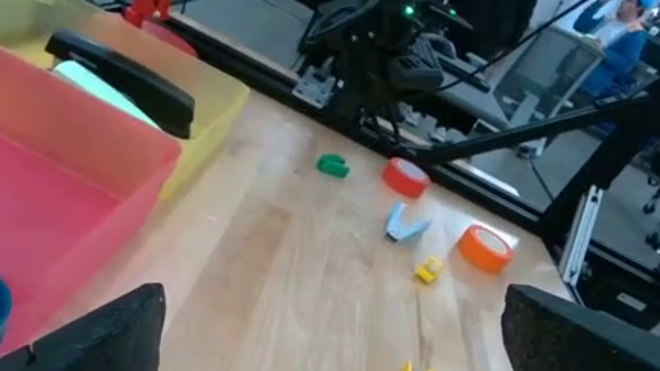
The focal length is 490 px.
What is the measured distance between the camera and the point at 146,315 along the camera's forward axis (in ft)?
0.30

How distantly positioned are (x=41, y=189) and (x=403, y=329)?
0.31m

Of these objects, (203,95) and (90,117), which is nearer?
(90,117)

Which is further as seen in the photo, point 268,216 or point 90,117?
point 268,216

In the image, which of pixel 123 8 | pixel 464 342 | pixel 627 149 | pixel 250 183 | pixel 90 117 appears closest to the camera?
pixel 90 117

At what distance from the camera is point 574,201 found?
2.480 ft

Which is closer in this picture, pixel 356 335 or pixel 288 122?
pixel 356 335

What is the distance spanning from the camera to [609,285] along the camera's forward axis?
0.80 m

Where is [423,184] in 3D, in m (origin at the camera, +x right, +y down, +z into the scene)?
(0.124, 0.000, 0.680)

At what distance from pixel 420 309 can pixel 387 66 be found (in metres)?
0.28

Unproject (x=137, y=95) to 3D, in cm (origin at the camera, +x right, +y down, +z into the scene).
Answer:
(-18.9, -8.9, 47.2)

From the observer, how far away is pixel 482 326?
49.3 cm

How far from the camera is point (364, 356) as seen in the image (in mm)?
373

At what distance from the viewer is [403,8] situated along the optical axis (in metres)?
0.53

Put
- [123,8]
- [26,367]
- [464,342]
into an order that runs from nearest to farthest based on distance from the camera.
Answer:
[26,367], [464,342], [123,8]

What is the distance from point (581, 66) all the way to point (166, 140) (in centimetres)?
358.1

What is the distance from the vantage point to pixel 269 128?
25.46 inches

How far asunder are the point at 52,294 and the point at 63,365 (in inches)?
8.11

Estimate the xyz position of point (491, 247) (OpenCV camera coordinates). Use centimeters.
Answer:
(19.0, 7.4, 60.1)

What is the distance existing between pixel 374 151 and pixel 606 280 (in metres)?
0.41

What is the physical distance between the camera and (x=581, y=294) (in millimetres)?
797

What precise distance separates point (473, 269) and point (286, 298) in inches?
11.15

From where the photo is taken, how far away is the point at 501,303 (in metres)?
0.55
